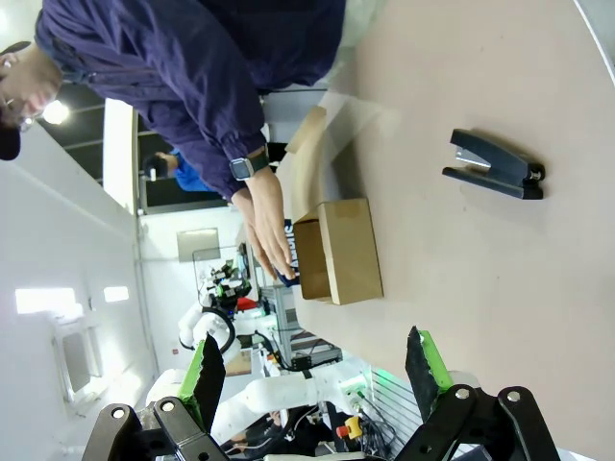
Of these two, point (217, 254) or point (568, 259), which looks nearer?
point (568, 259)

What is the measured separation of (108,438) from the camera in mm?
86

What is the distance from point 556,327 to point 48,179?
355.4 cm

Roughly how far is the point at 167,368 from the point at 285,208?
5.765 m

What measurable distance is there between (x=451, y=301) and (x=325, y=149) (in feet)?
1.627

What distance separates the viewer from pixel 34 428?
1.572m

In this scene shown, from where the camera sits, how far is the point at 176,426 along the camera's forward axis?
97 mm

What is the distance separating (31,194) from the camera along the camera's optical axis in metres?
2.241

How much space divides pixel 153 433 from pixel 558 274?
1.070ft

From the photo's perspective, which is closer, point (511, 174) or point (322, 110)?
point (511, 174)

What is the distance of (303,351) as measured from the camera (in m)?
2.557

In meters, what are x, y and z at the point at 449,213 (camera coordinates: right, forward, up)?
(0.175, 0.411, 0.033)

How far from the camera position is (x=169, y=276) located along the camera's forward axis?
19.965 ft

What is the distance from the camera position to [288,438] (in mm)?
2596

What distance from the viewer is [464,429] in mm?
99

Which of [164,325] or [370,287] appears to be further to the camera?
[164,325]

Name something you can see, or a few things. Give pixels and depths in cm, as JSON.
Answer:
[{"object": "box", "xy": [346, 251], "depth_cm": 60.0}, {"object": "black stapler", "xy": [495, 163], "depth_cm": 29.2}]

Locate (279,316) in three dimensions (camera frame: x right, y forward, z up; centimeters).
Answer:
(-21.1, 250.9, -55.9)
